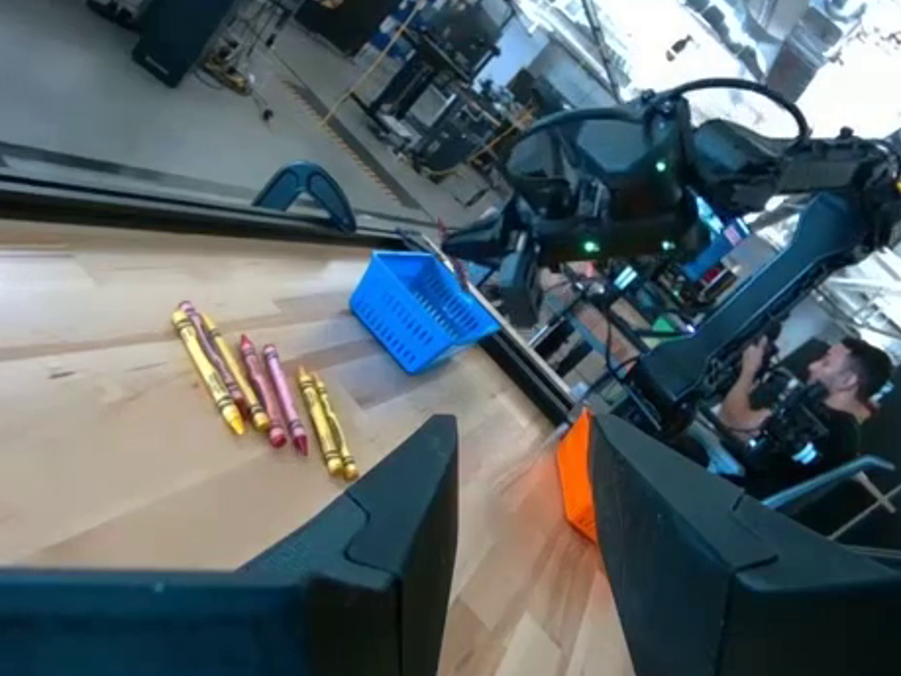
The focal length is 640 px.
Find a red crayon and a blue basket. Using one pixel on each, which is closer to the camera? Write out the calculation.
Red crayon: at (262, 384), depth: about 38.9 cm
Blue basket: at (415, 309), depth: about 54.9 cm
Depths: 38.9 < 54.9
Closer: red crayon
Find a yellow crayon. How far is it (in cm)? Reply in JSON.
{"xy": [183, 323], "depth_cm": 37.9}
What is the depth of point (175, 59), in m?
3.039
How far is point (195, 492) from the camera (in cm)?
30.2
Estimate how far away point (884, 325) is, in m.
3.866
